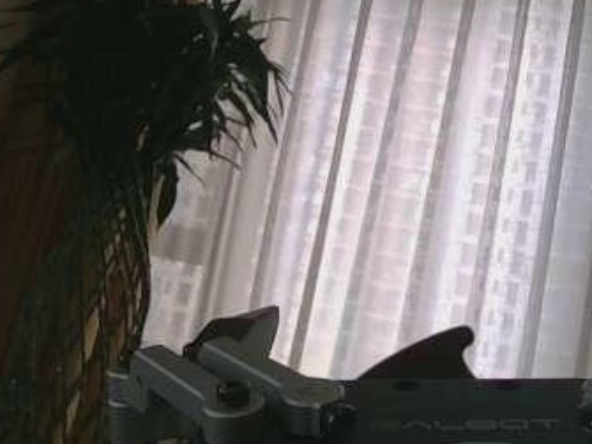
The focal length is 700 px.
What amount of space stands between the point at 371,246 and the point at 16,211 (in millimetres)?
1205

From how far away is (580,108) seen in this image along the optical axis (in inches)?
90.72

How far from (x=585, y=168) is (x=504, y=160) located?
0.283 metres

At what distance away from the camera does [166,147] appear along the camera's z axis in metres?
1.879

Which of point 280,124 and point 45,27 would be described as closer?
point 45,27

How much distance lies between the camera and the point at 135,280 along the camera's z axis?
1.925 meters

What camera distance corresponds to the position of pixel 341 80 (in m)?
2.506

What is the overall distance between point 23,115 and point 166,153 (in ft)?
3.020

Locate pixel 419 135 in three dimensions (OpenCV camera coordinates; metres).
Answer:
(0.437, -0.307, 2.421)

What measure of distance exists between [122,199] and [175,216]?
751 mm

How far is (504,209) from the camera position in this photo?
2.336 metres

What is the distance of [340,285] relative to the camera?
2444mm

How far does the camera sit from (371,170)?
2450 millimetres

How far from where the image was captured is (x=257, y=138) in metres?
2.556

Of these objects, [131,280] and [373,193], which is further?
[373,193]

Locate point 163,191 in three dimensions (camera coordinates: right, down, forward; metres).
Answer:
(-0.362, -0.088, 2.018)

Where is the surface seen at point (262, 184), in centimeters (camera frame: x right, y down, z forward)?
(-11.5, -13.7, 254.5)

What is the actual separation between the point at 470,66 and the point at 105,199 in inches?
52.11

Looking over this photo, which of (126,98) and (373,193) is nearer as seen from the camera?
(126,98)

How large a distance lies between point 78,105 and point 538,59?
1522 mm

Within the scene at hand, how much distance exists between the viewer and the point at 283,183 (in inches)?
99.44
